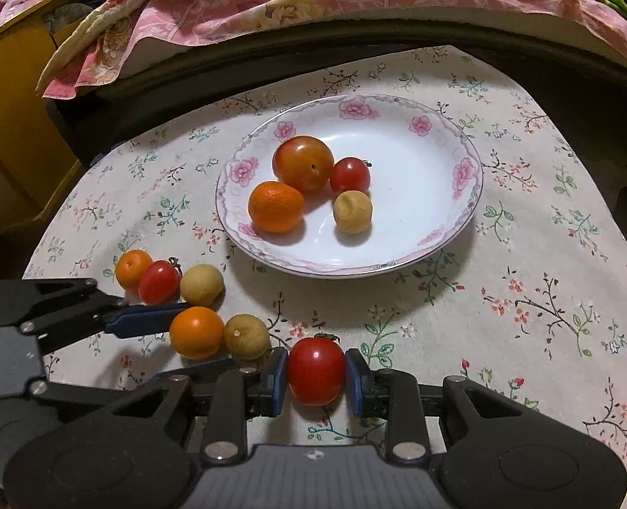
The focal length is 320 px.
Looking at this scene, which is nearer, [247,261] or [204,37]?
[247,261]

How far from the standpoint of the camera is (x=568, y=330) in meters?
0.14

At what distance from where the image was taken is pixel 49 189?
24.65 inches

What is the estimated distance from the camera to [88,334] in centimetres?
14.0

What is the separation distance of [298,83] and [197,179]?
6.41 inches

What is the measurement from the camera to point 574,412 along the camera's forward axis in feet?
0.39

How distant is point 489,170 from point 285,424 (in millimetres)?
235

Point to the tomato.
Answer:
(316, 370)

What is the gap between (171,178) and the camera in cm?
28.1

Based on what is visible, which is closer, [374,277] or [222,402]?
[222,402]

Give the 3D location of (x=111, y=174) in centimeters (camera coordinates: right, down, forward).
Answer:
(-25.7, -10.8, 34.0)

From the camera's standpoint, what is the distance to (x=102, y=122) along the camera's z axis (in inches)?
14.38

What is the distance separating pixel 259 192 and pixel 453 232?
4.67 inches

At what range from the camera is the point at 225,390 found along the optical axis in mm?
81

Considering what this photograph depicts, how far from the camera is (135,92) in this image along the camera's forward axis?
350mm

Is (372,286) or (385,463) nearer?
(385,463)

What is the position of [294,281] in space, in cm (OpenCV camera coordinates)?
(-1.2, 1.8, 20.4)

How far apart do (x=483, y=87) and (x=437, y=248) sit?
265 millimetres
